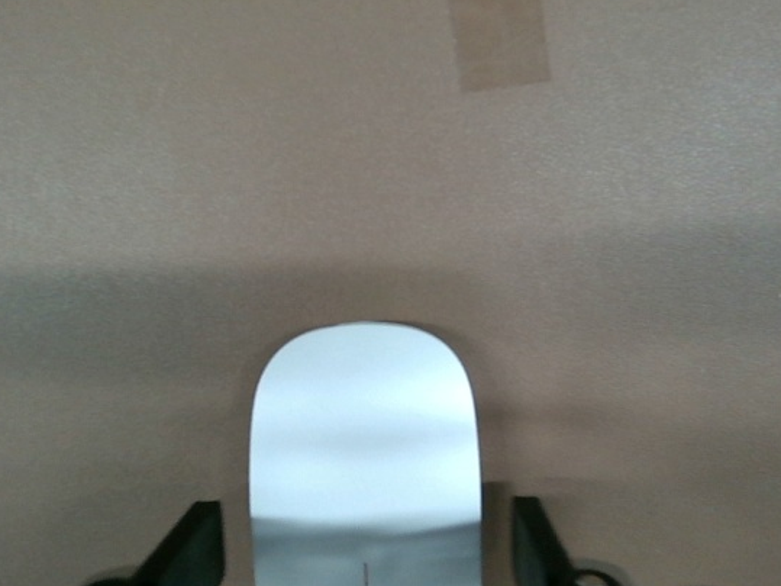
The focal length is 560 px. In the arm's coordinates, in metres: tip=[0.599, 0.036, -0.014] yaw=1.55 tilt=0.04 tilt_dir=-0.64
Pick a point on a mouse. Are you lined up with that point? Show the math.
Mouse: at (365, 444)
Where the gripper would land: (369, 516)
Offset right in the image ≈ 0.001 m
Offset up in the image ≈ 0.029 m
Image right, in the arm's axes = (cos(yaw), sin(yaw)) = (cos(1.55), sin(1.55)) = (0.021, 1.000)
Image up, in the arm's axes = (-sin(yaw), cos(yaw)) = (-1.000, 0.021)
Move = offset right * image right + offset up * image up = 0.001 * (0.021, 1.000) + 0.029 * (-1.000, 0.021) = (-0.029, 0.002) m
New position = tip + move = (0.599, 0.036) + (-0.029, 0.002) = (0.570, 0.038) m
Distance to move = sqrt((-0.029)^2 + 0.002^2) = 0.029 m
Lined up (within 0.02 m)? 0.029 >= 0.02, so no
